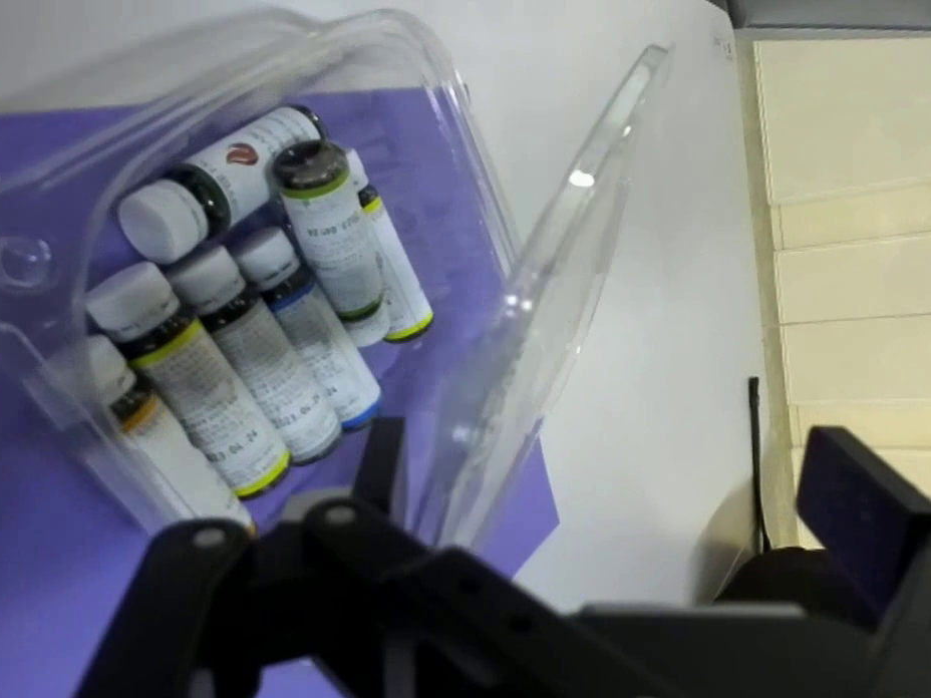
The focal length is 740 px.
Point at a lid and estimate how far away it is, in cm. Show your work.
Pixel: (162, 212)
Edges: (139, 188), (186, 252)
Apparent size = sqrt((186 - 139)**2 + (252 - 188)**2) = 79 px
Physical size ~ 2.2 cm
Depth = focal length * physical size / apparent size = 740 * 2.2 / 79 = 20.6 cm
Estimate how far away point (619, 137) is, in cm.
56.4
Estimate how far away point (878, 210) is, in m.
3.691
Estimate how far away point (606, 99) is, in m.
0.547
